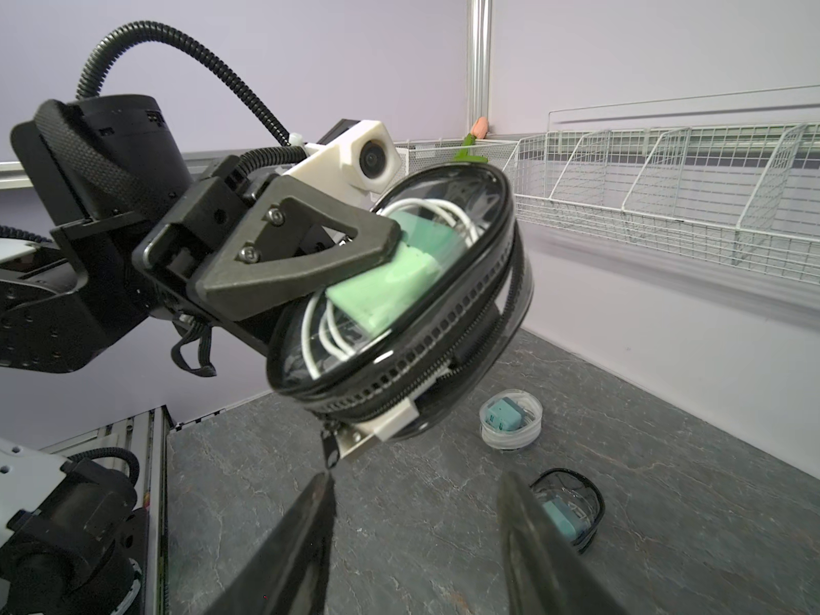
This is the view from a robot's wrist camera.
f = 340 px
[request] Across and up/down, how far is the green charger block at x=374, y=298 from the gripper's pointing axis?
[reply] 1.3 cm to the left, then 3.8 cm up
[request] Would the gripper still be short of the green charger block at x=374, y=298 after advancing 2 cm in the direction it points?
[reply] Yes
